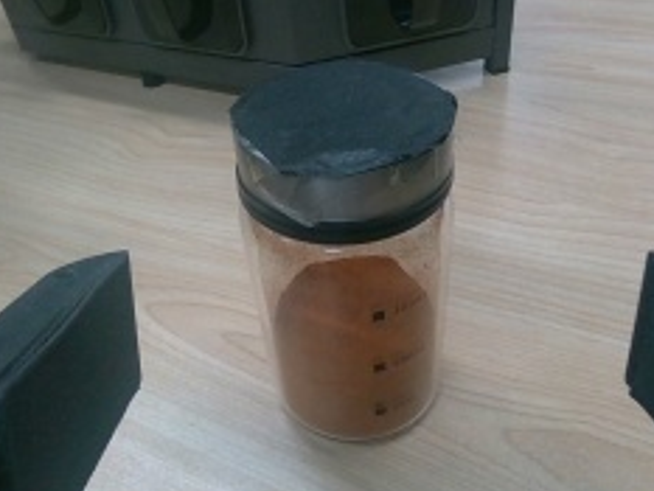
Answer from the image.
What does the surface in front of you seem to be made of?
It seems to be made of pale wood or a wood-effect laminate.

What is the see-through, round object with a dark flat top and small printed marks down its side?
It is a clear storage jar with a lid.

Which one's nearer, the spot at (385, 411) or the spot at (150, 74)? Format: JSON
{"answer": "spot at (385, 411)"}

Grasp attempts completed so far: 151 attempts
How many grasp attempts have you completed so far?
I have completed 151 grasp attempts so far.

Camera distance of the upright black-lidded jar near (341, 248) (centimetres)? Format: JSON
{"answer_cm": 15.8}

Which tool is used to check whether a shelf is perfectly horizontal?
A spirit level

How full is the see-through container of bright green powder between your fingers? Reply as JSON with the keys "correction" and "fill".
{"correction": "the powder is orange-brown, not bright green", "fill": "mostly full"}

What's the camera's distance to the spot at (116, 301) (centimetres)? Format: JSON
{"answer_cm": 8.9}

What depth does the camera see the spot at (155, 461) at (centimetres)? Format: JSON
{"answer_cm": 21.8}

